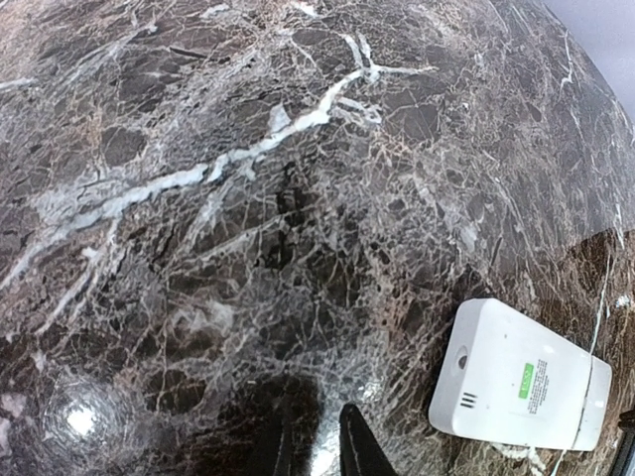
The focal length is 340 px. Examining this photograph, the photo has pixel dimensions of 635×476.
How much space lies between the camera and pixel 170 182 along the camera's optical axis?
0.107m

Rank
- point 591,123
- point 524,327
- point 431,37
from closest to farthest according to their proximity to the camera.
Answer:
point 524,327, point 431,37, point 591,123

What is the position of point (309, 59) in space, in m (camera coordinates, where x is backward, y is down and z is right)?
(-0.138, -0.080, 0.000)

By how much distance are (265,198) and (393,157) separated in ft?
0.193

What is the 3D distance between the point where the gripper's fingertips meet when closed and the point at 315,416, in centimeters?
1.2

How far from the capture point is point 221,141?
116 millimetres

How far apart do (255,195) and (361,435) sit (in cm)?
8.2

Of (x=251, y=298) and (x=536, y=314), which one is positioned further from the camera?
(x=536, y=314)

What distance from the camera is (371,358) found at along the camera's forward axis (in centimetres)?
11.4

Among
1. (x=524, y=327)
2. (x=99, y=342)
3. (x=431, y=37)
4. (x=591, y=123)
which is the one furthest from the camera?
(x=591, y=123)

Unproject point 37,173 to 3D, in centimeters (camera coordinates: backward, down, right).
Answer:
(-9.2, -2.3, -9.6)

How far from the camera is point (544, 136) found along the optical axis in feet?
0.621

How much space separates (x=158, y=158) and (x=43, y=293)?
2.38 inches

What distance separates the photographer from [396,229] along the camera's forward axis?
13.0 centimetres

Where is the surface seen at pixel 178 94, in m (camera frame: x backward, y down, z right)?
(-0.115, -0.055, -0.050)

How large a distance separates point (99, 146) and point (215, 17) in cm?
8.0

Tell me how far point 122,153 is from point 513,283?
17.7 centimetres

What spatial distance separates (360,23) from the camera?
15.6cm

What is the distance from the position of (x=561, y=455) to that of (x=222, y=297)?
0.693 ft

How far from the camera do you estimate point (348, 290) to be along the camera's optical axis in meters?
0.118

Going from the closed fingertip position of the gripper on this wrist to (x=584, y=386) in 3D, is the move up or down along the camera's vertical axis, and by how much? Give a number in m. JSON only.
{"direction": "down", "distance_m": 0.024}

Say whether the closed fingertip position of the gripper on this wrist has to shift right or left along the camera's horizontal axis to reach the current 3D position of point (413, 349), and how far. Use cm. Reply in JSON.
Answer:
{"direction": "right", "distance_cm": 3.7}

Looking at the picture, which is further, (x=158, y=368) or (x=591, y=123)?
(x=591, y=123)

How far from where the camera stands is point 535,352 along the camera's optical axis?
0.118 m

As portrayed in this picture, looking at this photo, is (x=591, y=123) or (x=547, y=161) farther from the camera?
(x=591, y=123)

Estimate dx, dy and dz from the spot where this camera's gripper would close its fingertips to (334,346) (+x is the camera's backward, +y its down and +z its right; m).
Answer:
(-0.019, -0.018, 0.006)

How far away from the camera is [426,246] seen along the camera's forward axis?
0.434 feet
